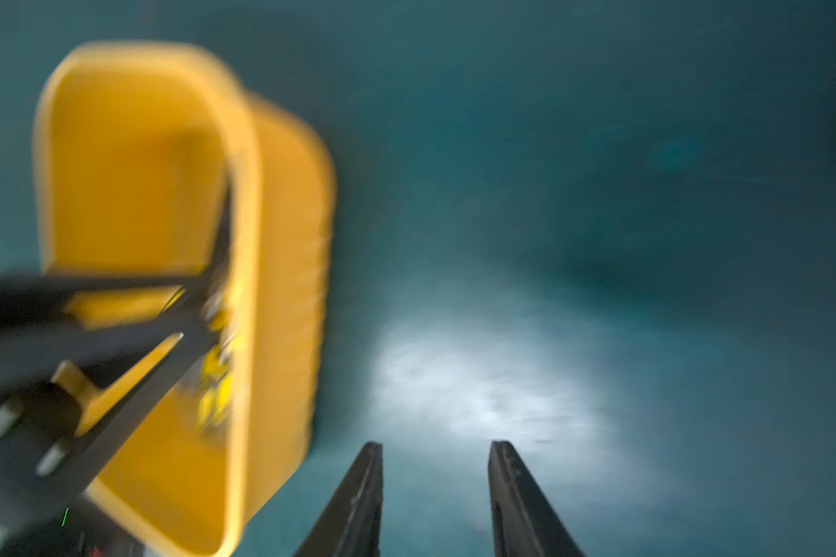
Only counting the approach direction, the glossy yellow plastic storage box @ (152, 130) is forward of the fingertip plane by 16 centimeters.
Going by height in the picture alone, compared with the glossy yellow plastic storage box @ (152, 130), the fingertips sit lower.
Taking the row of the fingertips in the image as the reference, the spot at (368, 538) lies below it.
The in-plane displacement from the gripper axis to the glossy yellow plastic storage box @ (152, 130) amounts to 17 centimeters to the left and 8 centimeters up.
